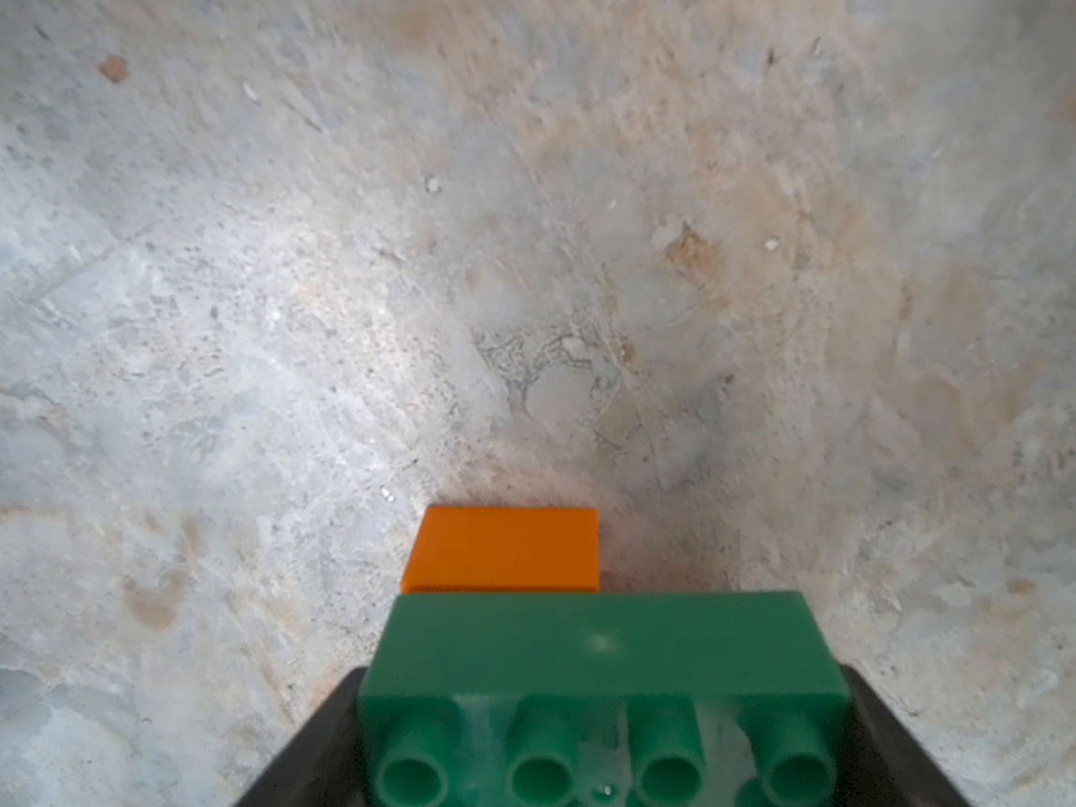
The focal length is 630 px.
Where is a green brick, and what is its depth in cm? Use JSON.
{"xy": [588, 730], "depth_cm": 7.6}
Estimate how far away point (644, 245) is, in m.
0.101
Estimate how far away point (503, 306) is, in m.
0.105
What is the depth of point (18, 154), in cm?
9.7
